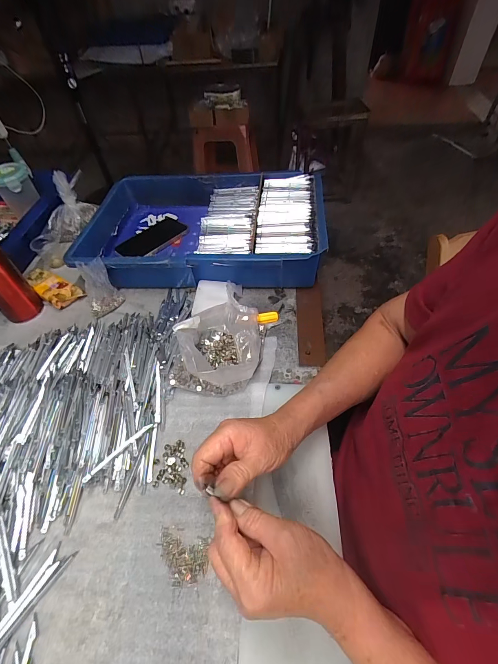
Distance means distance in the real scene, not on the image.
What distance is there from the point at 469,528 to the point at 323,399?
154 millimetres

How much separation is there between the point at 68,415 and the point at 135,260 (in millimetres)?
248

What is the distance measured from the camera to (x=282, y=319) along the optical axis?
495 millimetres

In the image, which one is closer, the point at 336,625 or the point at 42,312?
the point at 336,625

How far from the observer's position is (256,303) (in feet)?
1.73

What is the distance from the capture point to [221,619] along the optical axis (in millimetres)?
282

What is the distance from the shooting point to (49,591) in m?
0.30

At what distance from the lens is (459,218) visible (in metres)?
1.60

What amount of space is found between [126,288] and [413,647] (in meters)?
0.56

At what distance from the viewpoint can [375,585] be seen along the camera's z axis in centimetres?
27.9

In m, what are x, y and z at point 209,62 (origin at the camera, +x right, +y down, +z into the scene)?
(-0.164, -1.108, 1.301)

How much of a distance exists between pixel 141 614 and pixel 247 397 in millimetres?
232

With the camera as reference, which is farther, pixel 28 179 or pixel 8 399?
pixel 28 179

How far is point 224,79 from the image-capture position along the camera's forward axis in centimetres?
133.0

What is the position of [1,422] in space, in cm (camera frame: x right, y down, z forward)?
(-29.2, 10.7, 37.4)

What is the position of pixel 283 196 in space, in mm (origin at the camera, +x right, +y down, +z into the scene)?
(64, -253, 587)

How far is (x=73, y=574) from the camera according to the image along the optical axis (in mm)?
310

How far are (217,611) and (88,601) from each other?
12.3 cm

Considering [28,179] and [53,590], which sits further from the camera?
[28,179]

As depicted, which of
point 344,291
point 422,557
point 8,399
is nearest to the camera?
point 422,557

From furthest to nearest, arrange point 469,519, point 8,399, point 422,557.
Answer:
point 8,399, point 422,557, point 469,519

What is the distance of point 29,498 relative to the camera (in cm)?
34.1

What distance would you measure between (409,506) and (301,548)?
3.63 inches
